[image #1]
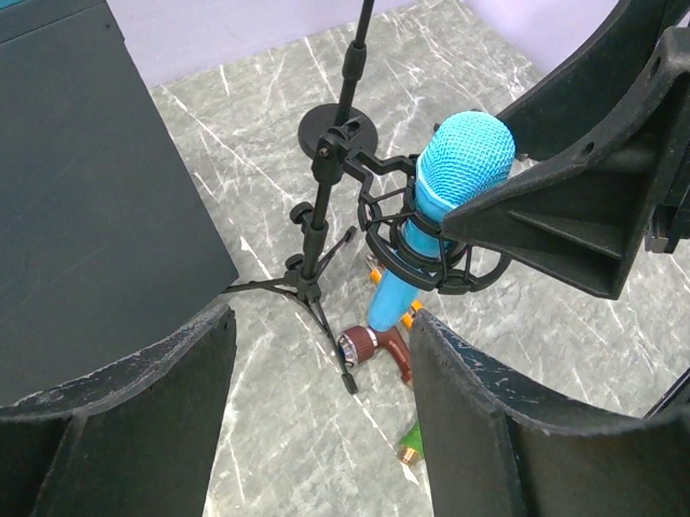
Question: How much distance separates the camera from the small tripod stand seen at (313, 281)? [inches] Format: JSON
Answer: {"result_in": 18.2}

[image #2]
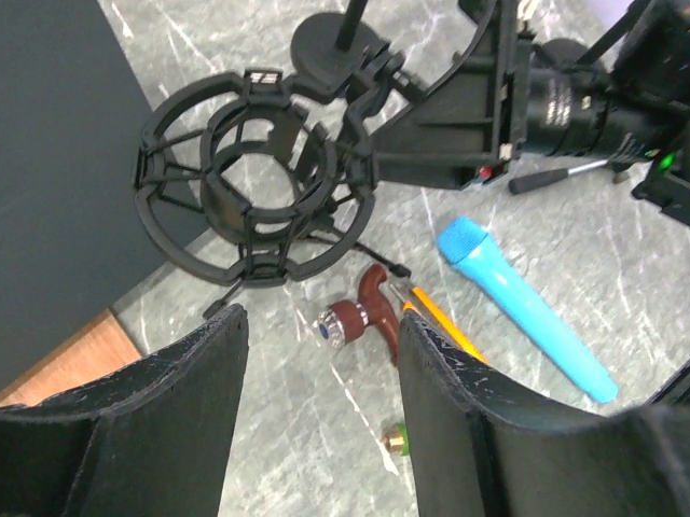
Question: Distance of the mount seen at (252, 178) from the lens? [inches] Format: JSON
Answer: {"result_in": 18.1}

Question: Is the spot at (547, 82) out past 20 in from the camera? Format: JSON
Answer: {"result": false}

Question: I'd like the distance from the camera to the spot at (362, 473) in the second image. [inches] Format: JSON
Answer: {"result_in": 15.8}

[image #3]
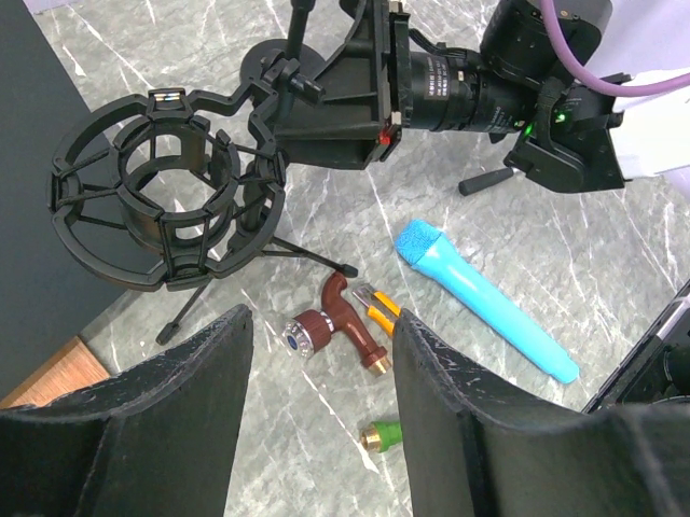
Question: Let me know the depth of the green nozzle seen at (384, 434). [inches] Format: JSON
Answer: {"result_in": 16.1}

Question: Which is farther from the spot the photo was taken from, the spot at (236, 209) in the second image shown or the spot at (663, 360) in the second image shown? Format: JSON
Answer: {"result": "spot at (663, 360) in the second image shown"}

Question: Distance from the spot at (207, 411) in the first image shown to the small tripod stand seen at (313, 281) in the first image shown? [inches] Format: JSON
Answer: {"result_in": 13.7}

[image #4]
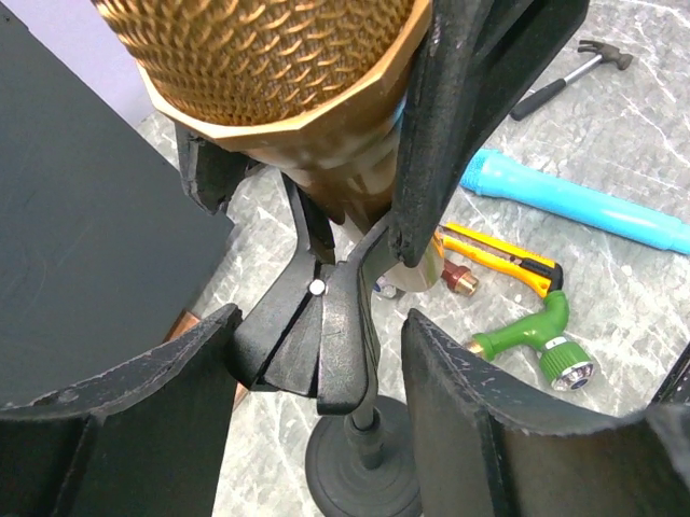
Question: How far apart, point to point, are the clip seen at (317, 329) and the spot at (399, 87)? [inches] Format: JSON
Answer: {"result_in": 2.6}

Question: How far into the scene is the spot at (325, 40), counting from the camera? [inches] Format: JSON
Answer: {"result_in": 2.5}

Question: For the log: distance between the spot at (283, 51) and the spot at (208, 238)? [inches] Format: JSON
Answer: {"result_in": 16.9}

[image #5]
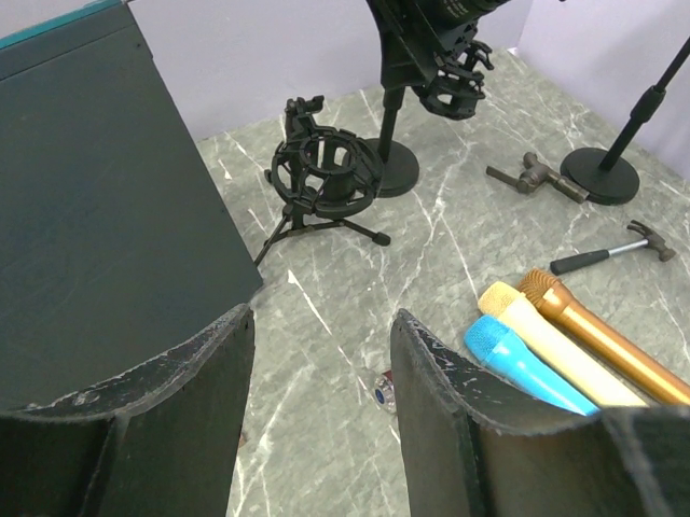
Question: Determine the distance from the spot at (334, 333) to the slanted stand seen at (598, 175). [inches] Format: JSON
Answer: {"result_in": 17.9}

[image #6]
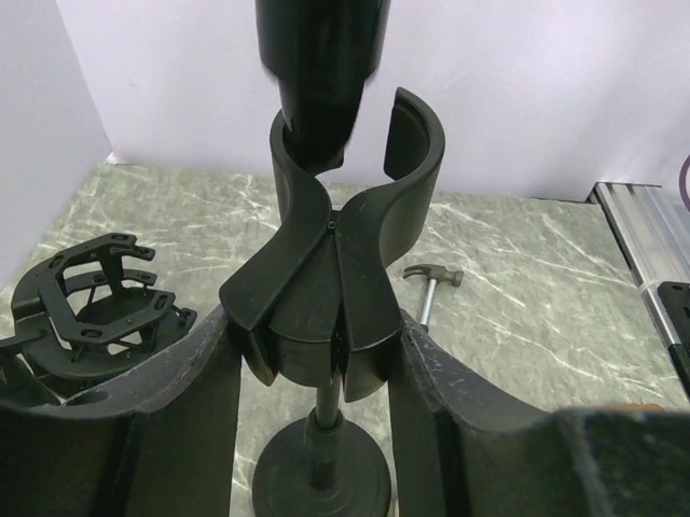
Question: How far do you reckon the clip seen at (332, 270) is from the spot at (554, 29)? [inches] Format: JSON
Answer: {"result_in": 20.9}

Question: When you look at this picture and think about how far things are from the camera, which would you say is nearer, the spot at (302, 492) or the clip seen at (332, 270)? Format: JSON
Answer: {"result": "clip seen at (332, 270)"}

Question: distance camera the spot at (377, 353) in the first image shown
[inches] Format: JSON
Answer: {"result_in": 19.8}

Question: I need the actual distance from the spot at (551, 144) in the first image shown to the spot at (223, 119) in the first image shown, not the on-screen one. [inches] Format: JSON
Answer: {"result_in": 19.1}

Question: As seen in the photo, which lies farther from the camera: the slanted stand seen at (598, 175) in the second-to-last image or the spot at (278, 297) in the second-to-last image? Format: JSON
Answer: {"result": "slanted stand seen at (598, 175) in the second-to-last image"}

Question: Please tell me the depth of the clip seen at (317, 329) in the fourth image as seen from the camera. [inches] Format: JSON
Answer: {"result_in": 4.7}

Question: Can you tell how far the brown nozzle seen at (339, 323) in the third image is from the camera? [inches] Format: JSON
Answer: {"result_in": 17.3}

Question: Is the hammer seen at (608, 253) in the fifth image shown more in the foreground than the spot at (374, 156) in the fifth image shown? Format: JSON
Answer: {"result": false}

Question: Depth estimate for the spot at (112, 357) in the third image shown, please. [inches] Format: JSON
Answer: {"result_in": 15.6}

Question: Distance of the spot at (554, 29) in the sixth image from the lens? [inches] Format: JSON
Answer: {"result_in": 20.6}

